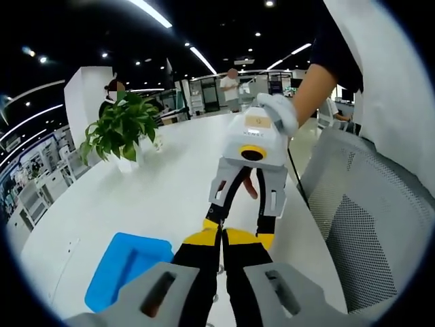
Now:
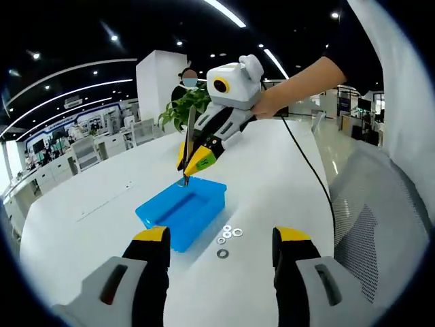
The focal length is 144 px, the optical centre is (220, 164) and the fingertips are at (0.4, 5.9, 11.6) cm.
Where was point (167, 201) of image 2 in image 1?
[112, 269]
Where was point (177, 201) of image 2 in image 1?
[122, 266]
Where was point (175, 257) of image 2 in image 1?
out of view
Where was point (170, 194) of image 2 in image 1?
[112, 257]
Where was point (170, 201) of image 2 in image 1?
[115, 269]
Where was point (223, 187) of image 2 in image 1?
[167, 244]
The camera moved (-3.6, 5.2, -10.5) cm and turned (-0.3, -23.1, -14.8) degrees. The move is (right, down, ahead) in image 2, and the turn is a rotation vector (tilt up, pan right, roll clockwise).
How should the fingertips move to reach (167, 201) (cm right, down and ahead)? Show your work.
Same point in image 1: (112, 269)
Lens distortion: too large to triangulate
Depth by eye ≈ 30.8 cm
Right of the camera ≈ -12.2 cm
Down from the camera ≈ 8.5 cm
From the fingertips = (right, down, depth) − fingertips = (-12.2, 8.5, 30.8) − (0.4, 5.9, 11.6) = (-12.6, 2.6, 19.2) cm
Would the fingertips close on that exact spot? no
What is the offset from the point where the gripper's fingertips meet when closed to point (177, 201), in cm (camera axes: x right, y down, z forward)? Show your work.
Same point in image 1: (122, 266)
Lens distortion: too large to triangulate
Depth by eye ≈ 33.2 cm
Right of the camera ≈ -10.6 cm
Down from the camera ≈ 9.0 cm
From the fingertips = (right, down, depth) − fingertips = (-10.6, 9.0, 33.2) − (0.4, 5.9, 11.6) = (-11.0, 3.1, 21.6) cm
Would the fingertips close on that exact spot? no
